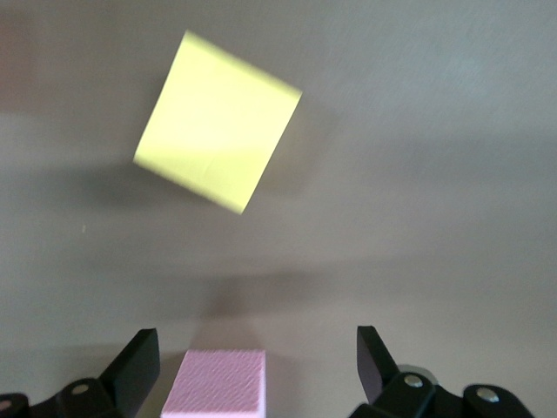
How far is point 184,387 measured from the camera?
209 millimetres

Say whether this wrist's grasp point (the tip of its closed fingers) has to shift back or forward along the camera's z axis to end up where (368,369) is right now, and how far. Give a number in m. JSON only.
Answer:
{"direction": "back", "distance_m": 0.035}

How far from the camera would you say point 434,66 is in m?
0.206

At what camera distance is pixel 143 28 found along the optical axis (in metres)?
0.202

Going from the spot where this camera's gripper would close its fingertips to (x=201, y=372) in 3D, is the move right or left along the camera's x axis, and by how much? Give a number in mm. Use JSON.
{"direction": "left", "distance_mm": 43}

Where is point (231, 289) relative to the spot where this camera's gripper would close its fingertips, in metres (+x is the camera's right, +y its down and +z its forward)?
(-0.024, -0.003, 0.079)

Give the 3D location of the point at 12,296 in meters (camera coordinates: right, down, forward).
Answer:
(-0.199, 0.064, 0.248)

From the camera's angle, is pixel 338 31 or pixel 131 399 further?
pixel 338 31

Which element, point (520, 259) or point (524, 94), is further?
point (520, 259)

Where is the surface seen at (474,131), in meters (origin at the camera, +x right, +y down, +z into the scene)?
(0.125, -0.051, 0.215)

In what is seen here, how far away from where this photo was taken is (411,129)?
0.706 feet

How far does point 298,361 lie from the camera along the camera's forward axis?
258 mm

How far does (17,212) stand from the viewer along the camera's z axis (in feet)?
0.762

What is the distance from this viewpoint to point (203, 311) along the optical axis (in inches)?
9.72

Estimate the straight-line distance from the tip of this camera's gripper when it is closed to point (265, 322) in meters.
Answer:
0.089

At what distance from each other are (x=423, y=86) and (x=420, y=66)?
0.012 metres

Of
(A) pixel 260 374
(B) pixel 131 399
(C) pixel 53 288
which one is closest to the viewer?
(B) pixel 131 399

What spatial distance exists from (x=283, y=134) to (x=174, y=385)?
0.571ft

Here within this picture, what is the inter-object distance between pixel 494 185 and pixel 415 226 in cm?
5.8

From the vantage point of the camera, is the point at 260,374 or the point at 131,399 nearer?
the point at 131,399

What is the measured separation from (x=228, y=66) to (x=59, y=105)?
0.440ft

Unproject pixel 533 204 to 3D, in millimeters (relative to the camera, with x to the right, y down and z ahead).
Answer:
(171, -4, 225)

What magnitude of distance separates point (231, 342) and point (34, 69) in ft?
0.743

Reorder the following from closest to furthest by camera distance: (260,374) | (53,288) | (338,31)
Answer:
(338,31) → (260,374) → (53,288)

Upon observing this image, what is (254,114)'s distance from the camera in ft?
0.516

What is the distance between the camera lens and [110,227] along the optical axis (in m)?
0.233

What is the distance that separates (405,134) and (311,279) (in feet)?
0.385
